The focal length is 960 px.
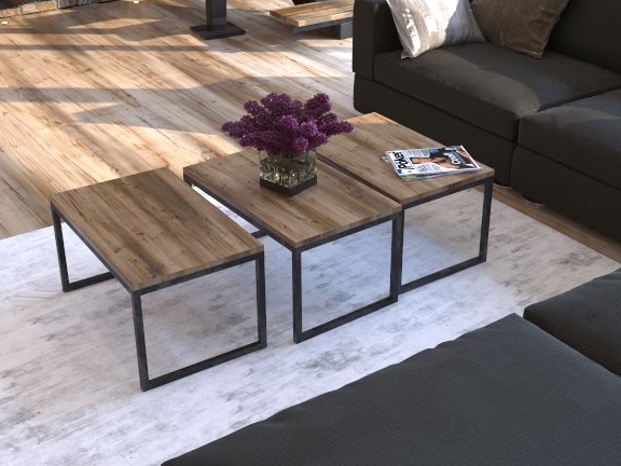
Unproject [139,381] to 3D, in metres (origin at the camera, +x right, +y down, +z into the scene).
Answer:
(-0.48, 0.42, 2.73)

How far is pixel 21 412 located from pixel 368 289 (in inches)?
45.6

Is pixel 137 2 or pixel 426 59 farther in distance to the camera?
pixel 137 2

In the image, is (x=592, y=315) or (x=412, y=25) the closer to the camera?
(x=592, y=315)

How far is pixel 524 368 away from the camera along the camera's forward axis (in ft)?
7.10

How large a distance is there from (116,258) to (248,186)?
0.57 meters

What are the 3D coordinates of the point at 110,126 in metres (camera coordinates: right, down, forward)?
(-0.93, -0.50, 4.46)

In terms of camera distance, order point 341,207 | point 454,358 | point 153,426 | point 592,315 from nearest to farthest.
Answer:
point 454,358 → point 592,315 → point 153,426 → point 341,207

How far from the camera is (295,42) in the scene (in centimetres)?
564

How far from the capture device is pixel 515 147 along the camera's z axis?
3.69 meters

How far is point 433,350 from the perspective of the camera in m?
2.27

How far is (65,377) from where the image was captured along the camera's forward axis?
2.75 metres

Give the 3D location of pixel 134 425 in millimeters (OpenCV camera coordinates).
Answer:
(-468, 511, 2558)

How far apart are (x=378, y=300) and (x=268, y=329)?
386mm

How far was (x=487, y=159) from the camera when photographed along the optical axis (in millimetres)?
3841

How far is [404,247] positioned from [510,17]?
140cm

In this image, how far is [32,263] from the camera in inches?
131

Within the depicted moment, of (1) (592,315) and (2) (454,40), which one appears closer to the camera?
(1) (592,315)

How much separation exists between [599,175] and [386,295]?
91 centimetres

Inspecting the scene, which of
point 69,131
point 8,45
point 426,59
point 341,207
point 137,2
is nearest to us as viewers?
point 341,207

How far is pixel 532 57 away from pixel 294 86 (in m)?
1.31

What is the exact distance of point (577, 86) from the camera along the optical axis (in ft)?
12.7

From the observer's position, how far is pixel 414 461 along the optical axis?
1877 mm
